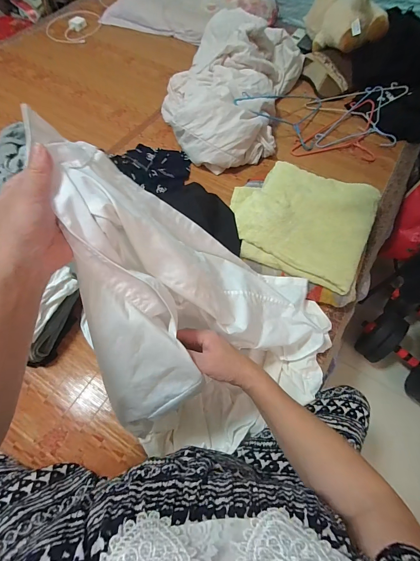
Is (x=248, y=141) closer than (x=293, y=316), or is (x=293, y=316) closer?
(x=293, y=316)

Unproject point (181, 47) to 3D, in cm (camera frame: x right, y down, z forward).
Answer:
(-12.3, -100.1, 122.2)

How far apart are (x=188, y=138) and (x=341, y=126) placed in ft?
1.86

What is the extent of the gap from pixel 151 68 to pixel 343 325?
1.22m

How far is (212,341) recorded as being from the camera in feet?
1.41

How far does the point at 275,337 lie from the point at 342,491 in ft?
0.95

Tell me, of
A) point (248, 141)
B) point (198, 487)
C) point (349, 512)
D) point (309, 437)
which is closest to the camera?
point (198, 487)

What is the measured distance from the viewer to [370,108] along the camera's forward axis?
1.02 metres

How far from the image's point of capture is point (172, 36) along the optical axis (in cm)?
125.9

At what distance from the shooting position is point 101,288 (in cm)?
34.0

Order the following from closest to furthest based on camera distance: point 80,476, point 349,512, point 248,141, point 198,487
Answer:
1. point 198,487
2. point 349,512
3. point 80,476
4. point 248,141

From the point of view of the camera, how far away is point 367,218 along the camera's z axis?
0.74 metres

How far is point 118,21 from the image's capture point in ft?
4.15

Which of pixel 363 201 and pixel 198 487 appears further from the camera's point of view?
pixel 363 201

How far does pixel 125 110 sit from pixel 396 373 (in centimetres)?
140.1

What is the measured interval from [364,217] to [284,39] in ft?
2.62

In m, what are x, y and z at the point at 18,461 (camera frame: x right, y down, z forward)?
(-0.375, 0.356, 0.589)

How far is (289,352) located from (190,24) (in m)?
1.47

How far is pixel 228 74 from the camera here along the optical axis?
91.7cm

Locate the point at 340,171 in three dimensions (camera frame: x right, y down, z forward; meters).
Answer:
(0.429, -0.358, 0.929)

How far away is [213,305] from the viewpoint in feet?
1.52

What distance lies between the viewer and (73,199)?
0.29m

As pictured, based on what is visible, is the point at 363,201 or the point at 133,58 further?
the point at 133,58
